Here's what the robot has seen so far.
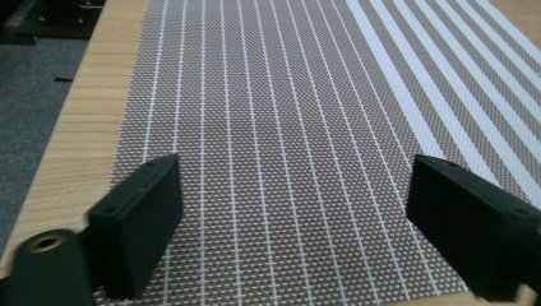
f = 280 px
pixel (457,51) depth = 20.7 centimeters.
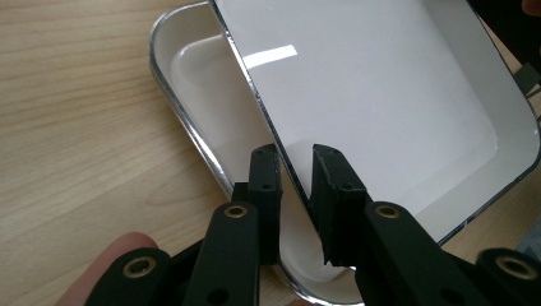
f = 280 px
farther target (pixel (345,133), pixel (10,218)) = Pixel (345,133).
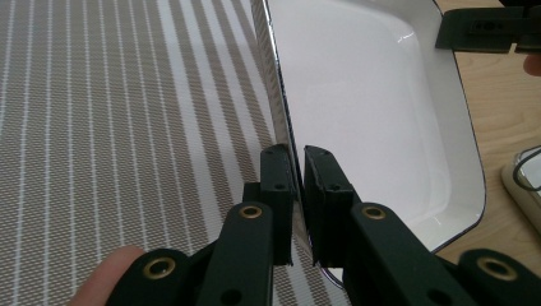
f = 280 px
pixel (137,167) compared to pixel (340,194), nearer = Pixel (340,194).
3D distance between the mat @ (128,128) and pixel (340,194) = 18.1 centimeters.
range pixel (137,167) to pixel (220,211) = 6.5 centimeters.
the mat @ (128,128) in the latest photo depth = 20.3 centimeters.
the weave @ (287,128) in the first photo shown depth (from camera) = 14.4 centimeters.
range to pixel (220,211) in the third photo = 19.3 centimeters.
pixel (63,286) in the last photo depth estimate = 14.9 centimeters.
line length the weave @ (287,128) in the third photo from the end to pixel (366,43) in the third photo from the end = 10.3 centimeters.
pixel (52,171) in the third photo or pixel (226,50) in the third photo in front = Pixel (52,171) in the third photo.
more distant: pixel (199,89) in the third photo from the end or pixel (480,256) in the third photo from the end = Pixel (199,89) in the third photo from the end.
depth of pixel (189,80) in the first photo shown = 15.4 centimeters.
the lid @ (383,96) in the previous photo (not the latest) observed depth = 17.9 centimeters.
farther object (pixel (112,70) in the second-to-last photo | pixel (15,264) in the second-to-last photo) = Pixel (112,70) in the second-to-last photo.
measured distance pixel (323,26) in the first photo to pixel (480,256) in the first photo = 18.0 centimeters.
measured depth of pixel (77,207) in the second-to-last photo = 10.8 centimeters.
